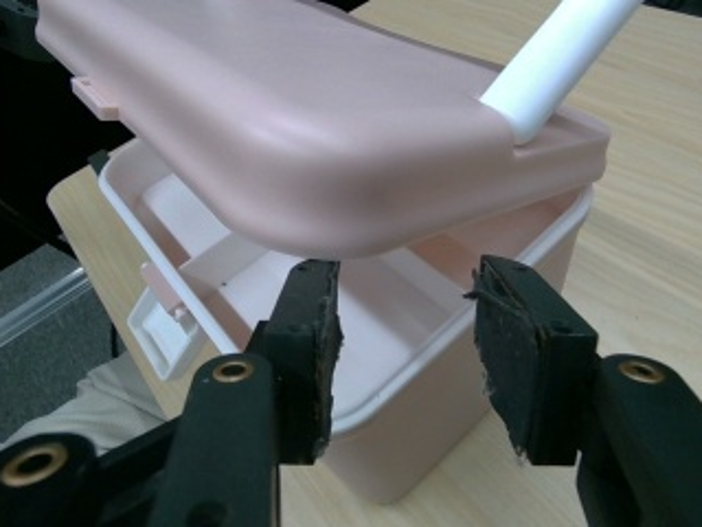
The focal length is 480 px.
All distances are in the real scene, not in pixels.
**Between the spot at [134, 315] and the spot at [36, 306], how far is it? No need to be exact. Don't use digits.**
one hundred fourteen centimetres

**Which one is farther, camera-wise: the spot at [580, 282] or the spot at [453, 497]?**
the spot at [580, 282]

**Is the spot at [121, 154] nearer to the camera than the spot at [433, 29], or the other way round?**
the spot at [121, 154]

